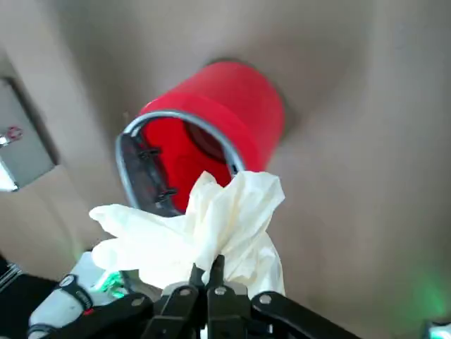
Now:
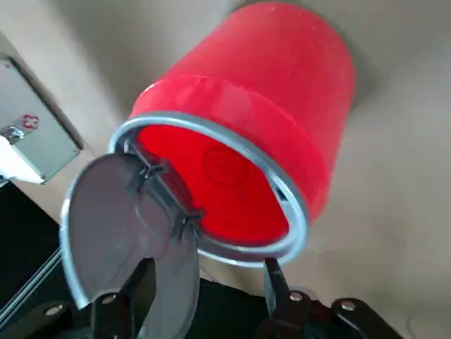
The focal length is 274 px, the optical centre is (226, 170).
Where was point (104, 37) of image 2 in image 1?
[104, 69]
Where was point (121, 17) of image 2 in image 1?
[122, 57]
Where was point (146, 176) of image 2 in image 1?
[143, 156]
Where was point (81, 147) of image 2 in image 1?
[56, 163]
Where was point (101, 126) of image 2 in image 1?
[82, 143]
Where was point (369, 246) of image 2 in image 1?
[302, 254]
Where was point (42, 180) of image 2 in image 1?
[15, 187]
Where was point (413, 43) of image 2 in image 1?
[318, 96]
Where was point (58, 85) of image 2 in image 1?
[50, 104]
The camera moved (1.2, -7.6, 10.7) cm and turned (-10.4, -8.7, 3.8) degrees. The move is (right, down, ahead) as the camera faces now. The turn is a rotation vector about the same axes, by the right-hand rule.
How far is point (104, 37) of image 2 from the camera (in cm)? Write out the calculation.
In image 1: (104, 69)
Lens distortion: small
With the camera's turn undone = (104, 69) rotated by (10.4, 8.7, -3.8) degrees = (135, 23)
Parallax in x = 135 - 104 = 31 px
Pixels from centre = 135 - 226 = -91 px
Depth = (focal length × move right - pixels from centre × move ahead) / parallax = (274 × 1.2 - (-91) × 10.7) / 31 = (328.8 - (-973.7)) / 31 = 1302.5 / 31 = 42.0 cm
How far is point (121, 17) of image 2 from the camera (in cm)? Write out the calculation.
In image 1: (122, 57)
Lens distortion: small
With the camera's turn undone = (122, 57) rotated by (10.4, 8.7, -3.8) degrees = (151, 7)
Parallax in x = 151 - 121 = 30 px
Pixels from centre = 151 - 226 = -75 px
Depth = (focal length × move right - pixels from centre × move ahead) / parallax = (274 × 1.2 - (-75) × 10.7) / 30 = (328.8 - (-802.5)) / 30 = 1131.3 / 30 = 37.7 cm
